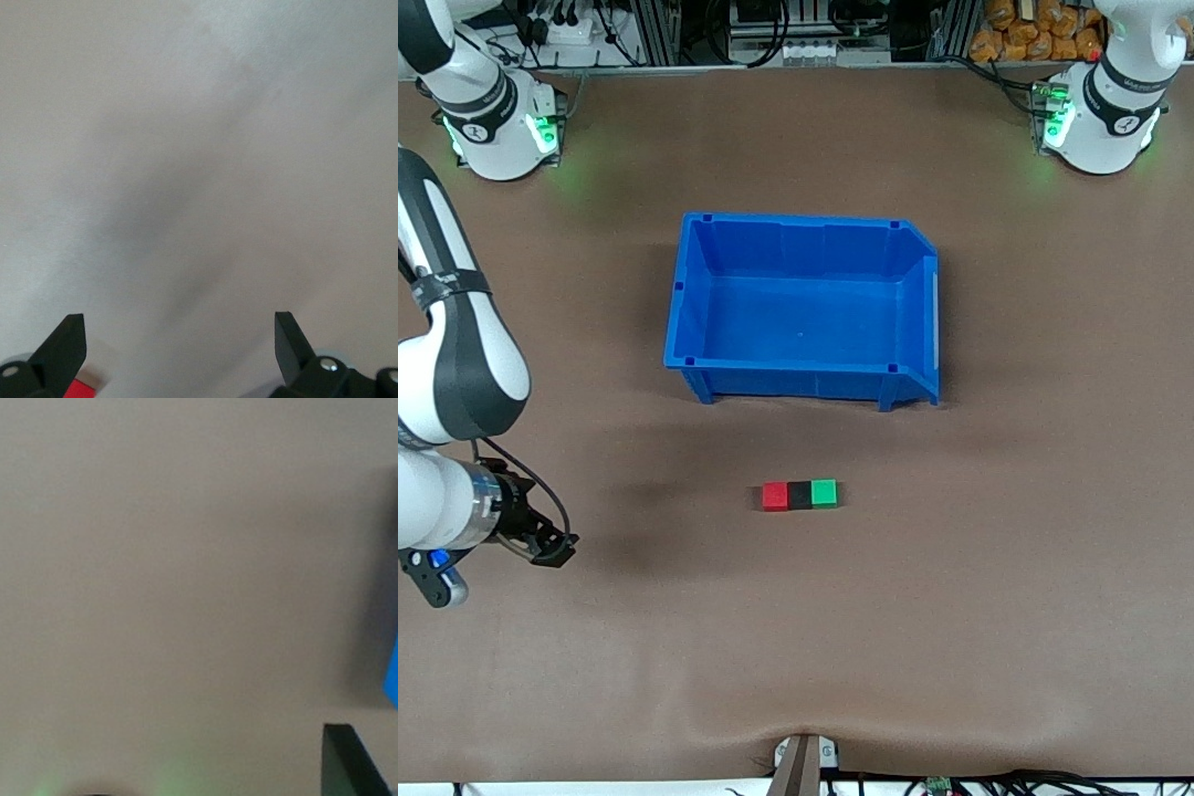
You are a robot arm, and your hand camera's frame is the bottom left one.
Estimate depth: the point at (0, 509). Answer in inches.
21.7 in.
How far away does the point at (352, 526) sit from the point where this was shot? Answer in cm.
About 56.6 cm.
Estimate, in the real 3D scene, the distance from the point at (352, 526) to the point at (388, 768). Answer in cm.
Straight line: 31.3 cm.
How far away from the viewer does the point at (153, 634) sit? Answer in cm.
Roughly 61.7 cm from the viewpoint.
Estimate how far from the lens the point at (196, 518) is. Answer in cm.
Close to 56.0 cm.
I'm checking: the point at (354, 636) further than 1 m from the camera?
Nope
